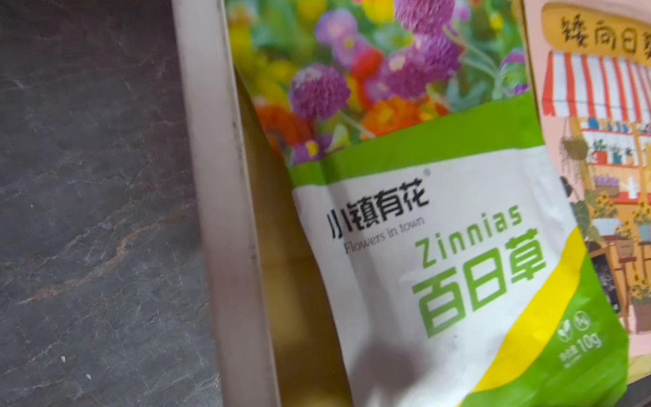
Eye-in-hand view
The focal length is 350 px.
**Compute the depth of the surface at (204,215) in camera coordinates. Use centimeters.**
7.9 centimeters

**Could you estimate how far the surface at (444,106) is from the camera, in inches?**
4.9 inches

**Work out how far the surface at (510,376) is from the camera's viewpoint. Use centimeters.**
11.6 centimeters

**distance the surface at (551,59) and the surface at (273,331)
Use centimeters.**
16.0 centimeters

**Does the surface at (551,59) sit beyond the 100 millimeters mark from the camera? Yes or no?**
yes

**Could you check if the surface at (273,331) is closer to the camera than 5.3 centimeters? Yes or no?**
no

